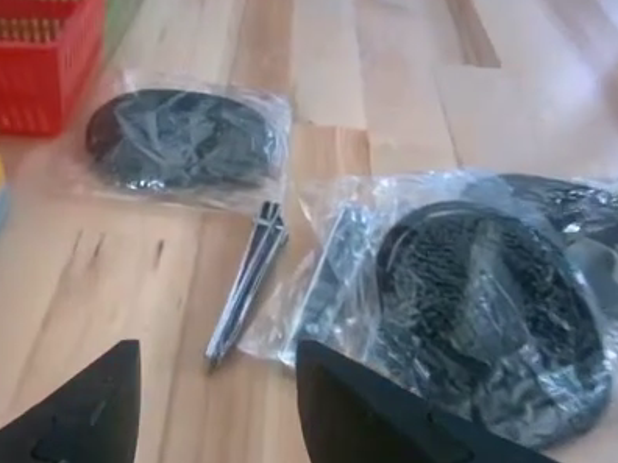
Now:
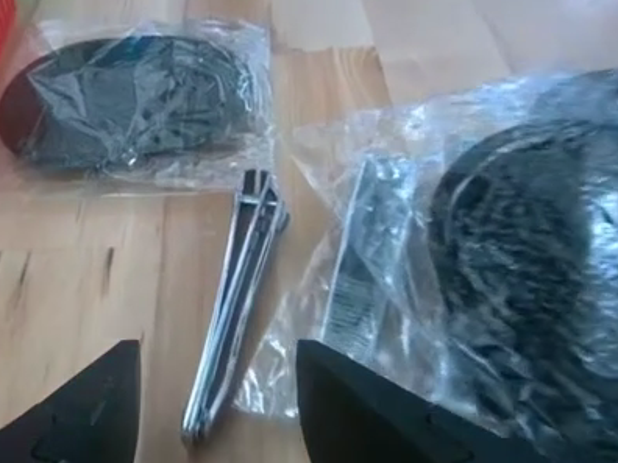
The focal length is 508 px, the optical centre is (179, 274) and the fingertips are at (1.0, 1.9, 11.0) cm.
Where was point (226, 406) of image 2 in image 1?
[233, 346]
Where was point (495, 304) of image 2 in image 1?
[409, 306]
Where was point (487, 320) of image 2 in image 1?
[402, 314]
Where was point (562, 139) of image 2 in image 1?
[468, 215]
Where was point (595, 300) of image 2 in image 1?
[468, 312]
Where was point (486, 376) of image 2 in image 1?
[396, 348]
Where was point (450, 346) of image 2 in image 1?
[378, 328]
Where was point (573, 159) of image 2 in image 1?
[471, 228]
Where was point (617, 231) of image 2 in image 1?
[487, 274]
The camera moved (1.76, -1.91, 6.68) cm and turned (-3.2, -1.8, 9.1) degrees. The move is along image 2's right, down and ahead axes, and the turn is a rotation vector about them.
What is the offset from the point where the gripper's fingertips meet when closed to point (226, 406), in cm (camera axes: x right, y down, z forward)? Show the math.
Same point in image 1: (233, 346)
Lens distortion: small
With the camera's turn undone = (233, 346) rotated by (3.2, 1.8, -9.1) degrees = (257, 307)
Parallax in y = 307 - 406 = -99 px
Pixels from centre = 307 - 274 = 33 px
Depth = (focal length × move down - pixels from centre × move ahead) / parallax = (508 × (-1.91) - 33 × 6.68) / (-99) = (-970.28 - 220.44) / (-99) = -1190.72 / (-99) = 12.0 cm
Right of the camera = (x - centre x) × depth / focal length = (226 - 179) × 12.0 / 508 = 1.1 cm
Down from the camera = (y - centre y) × depth / focal length = (406 - 274) × 12.0 / 508 = 3.1 cm
From the fingertips = (right, down, depth) - fingertips = (1.1, 3.1, 12.0) - (1.0, 1.9, 11.0) = (0.1, 1.2, 1.0) cm
Would the fingertips close on that exact spot? maybe
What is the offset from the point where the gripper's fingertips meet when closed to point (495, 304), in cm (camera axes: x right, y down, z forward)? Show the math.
Same point in image 1: (409, 306)
Lens distortion: small
With the camera's turn undone = (409, 306) rotated by (3.2, 1.8, -9.1) degrees = (428, 239)
Parallax in x = 428 - 495 = -67 px
Pixels from centre = 428 - 179 = 249 px
Depth = (focal length × move right - pixels from centre × move ahead) / parallax = (508 × 1.76 - 249 × 6.68) / (-67) = (894.08 - 1663.32) / (-67) = -769.24 / (-67) = 11.5 cm
Right of the camera = (x - centre x) × depth / focal length = (495 - 179) × 11.5 / 508 = 7.2 cm
Down from the camera = (y - centre y) × depth / focal length = (304 - 274) × 11.5 / 508 = 0.7 cm
From the fingertips = (right, down, depth) - fingertips = (7.2, 0.7, 11.5) - (1.0, 1.9, 11.0) = (6.2, -1.2, 0.5) cm
Would the fingertips close on that exact spot? no
